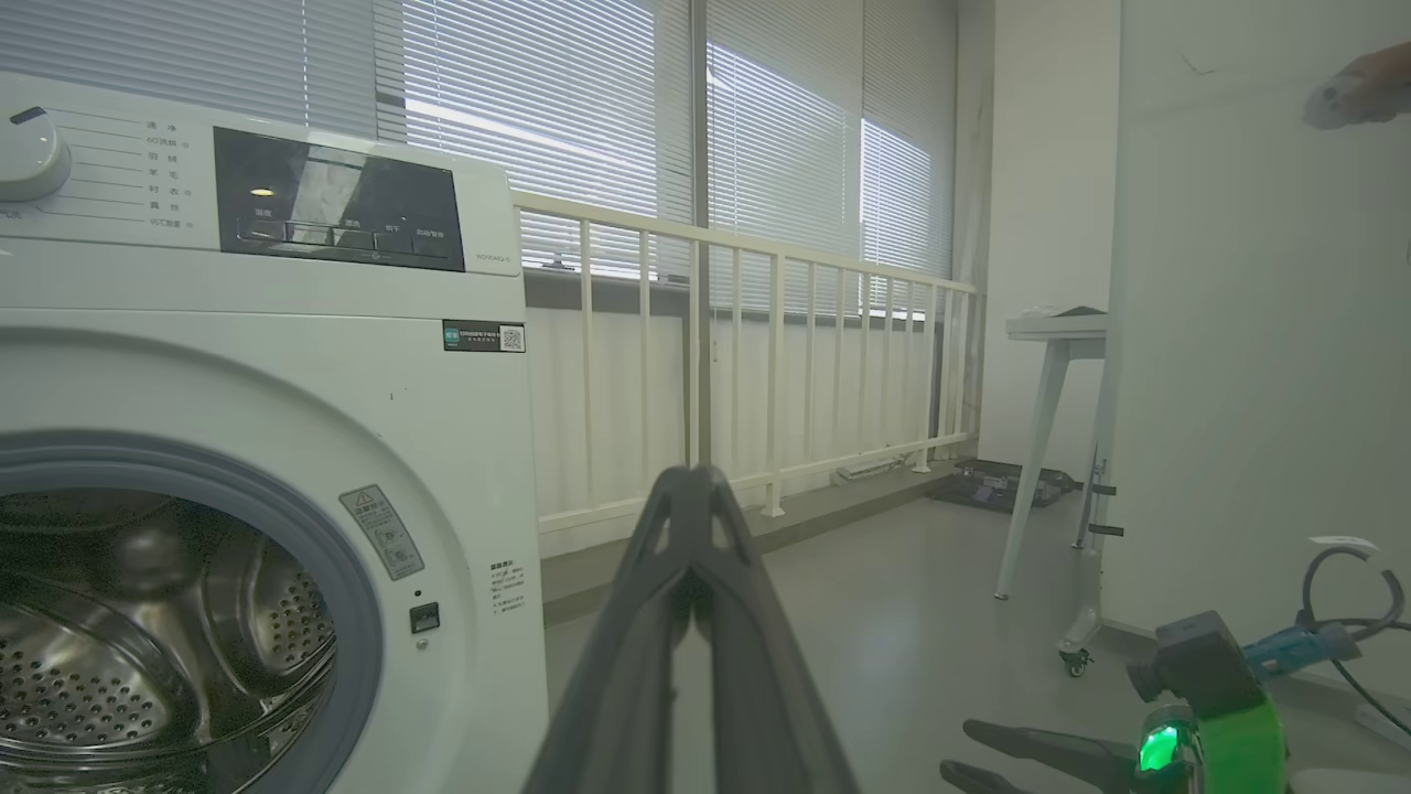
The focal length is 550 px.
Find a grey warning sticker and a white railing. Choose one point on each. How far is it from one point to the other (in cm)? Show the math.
Grey warning sticker: at (369, 508), depth ≈ 39.4 cm
White railing: at (933, 293), depth ≈ 214.6 cm
Gap across the image ≈ 122.6 cm
Depth gap = 214.6 − 39.4 = 175.2 cm
Distance = √(gap across the image² + depth gap²) = √(122.6² + 175.2²) = 213.8 cm
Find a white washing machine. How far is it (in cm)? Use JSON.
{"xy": [305, 415], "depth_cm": 36.4}
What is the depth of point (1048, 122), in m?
2.355
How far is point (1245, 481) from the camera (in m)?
0.910
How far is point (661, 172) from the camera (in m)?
1.558
